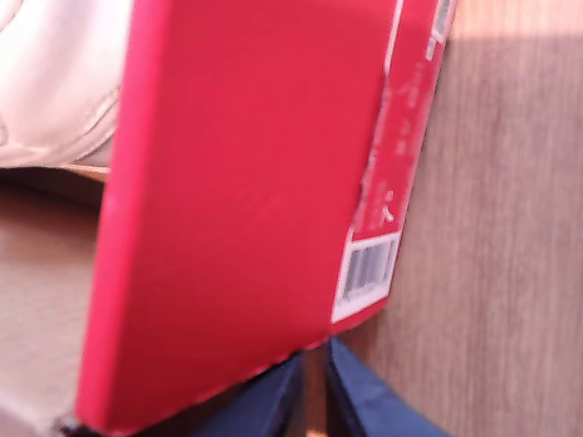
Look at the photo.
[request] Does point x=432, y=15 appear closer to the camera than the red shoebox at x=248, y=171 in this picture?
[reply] No
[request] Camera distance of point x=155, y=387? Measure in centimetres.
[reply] 8.1cm
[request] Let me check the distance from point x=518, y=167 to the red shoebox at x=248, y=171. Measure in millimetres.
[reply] 81mm
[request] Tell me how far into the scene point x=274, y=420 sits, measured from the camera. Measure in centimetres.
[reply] 9.1cm
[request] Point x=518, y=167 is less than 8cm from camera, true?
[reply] No
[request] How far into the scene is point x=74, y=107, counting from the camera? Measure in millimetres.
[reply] 130mm
